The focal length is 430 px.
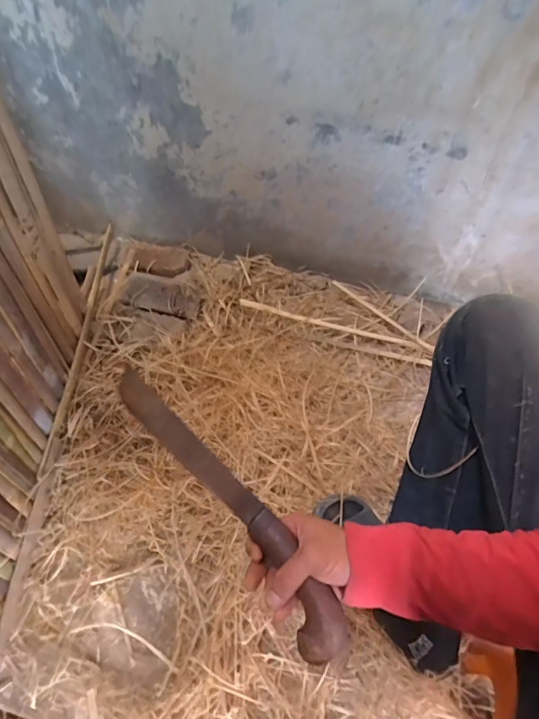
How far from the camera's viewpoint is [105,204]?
4.149ft

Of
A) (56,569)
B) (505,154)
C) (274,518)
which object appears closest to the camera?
(274,518)

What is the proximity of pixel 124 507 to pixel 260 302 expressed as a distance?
0.618m

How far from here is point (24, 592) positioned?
688 mm

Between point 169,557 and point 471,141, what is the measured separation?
98.3cm

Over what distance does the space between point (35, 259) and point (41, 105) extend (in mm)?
584

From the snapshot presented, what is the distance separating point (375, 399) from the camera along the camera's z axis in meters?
0.954

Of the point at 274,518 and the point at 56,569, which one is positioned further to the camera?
the point at 56,569

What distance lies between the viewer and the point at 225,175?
109.6cm

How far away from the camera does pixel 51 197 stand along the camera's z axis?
50.73 inches

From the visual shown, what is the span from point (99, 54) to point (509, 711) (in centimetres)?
139.0

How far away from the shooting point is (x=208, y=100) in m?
0.989

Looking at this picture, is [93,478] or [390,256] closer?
[93,478]

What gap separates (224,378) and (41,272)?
40.0cm

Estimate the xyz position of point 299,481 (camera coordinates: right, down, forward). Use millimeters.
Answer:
(57, 230, 802)

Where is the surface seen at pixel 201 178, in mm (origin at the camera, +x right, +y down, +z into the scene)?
(-177, -475, 1119)

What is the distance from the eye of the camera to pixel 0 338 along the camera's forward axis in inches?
25.73

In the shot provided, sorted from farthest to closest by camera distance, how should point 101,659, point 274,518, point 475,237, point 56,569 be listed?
point 475,237 → point 56,569 → point 101,659 → point 274,518

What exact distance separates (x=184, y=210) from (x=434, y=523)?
1.012m

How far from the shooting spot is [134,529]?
2.353 ft

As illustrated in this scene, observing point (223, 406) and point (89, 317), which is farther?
point (89, 317)

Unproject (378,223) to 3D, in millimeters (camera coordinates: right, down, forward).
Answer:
(275, -344, 1078)

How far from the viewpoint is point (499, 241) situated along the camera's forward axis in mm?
1010
